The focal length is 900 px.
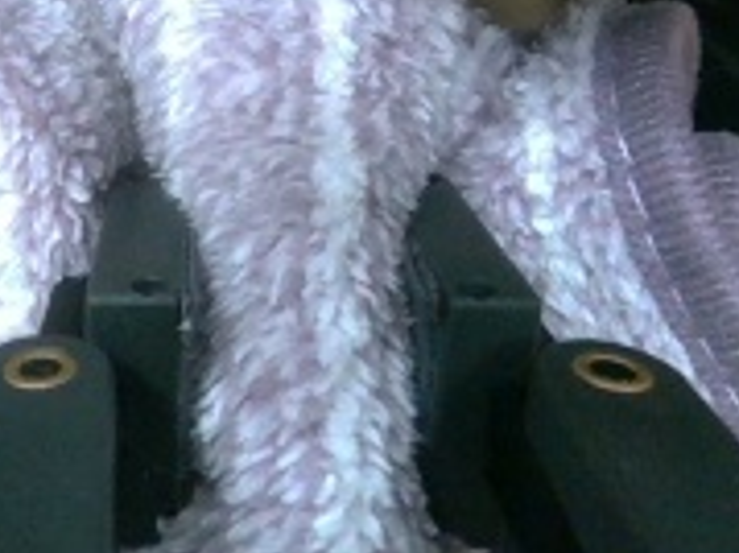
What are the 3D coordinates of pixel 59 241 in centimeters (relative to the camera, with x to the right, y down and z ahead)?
(-3.2, -0.3, 9.0)

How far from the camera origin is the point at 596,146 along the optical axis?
0.354 ft

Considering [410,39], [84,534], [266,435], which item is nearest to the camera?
[84,534]

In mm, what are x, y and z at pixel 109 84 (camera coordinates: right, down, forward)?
(-29, -22, 97)

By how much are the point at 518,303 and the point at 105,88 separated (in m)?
0.050

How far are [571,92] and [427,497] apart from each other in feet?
0.171

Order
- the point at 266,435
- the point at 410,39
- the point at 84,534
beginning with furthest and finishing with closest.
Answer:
1. the point at 410,39
2. the point at 266,435
3. the point at 84,534

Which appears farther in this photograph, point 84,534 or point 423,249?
point 423,249

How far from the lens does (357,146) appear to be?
0.307ft

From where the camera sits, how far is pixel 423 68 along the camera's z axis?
10.4cm

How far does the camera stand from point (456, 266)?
0.282 ft

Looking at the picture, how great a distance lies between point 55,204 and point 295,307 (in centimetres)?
2.8

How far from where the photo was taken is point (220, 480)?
0.266ft

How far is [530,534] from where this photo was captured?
0.077 meters

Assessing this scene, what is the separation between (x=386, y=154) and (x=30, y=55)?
0.041 metres

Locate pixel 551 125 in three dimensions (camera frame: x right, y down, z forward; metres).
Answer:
(0.021, -0.018, 0.110)

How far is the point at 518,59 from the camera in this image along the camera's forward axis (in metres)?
0.118

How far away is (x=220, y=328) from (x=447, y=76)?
0.043 metres

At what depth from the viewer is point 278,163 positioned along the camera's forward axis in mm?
92

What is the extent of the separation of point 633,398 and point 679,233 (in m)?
0.036

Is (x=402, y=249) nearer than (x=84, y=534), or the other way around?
(x=84, y=534)

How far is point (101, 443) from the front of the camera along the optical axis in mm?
62
